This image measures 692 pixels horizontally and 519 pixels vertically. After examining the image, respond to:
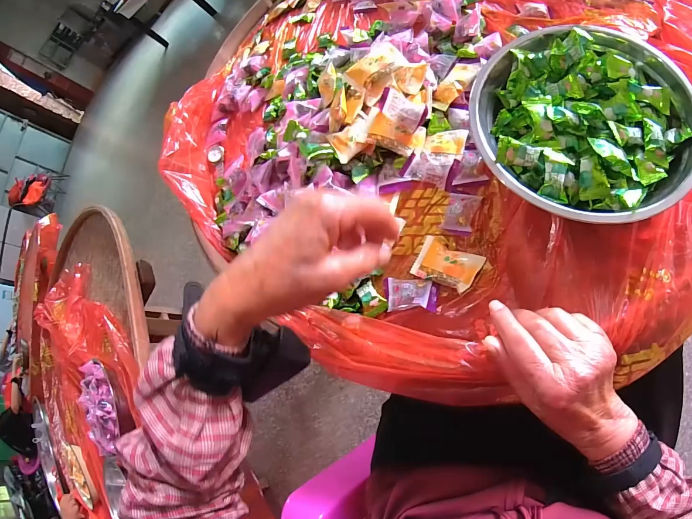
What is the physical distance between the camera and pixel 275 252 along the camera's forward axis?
0.213m

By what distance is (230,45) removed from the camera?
618mm

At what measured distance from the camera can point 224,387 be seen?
229 millimetres

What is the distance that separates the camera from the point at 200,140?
1.705 feet

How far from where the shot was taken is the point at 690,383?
0.538 metres

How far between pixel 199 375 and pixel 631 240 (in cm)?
34.3

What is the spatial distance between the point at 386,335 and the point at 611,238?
0.213 m

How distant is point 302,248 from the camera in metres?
0.213

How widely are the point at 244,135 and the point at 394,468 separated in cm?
49.4

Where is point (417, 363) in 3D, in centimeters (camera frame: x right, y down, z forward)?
(5.5, 8.3, 27.4)

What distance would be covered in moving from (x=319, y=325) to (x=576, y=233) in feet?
0.798

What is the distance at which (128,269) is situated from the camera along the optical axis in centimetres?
62.2

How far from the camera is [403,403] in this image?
1.429 feet

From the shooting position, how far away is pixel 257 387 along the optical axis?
25.4cm

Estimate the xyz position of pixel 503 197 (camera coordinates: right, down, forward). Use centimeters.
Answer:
(14.3, -6.0, 30.7)

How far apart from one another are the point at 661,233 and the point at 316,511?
467mm

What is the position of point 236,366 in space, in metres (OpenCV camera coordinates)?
(-0.074, 0.065, 0.218)
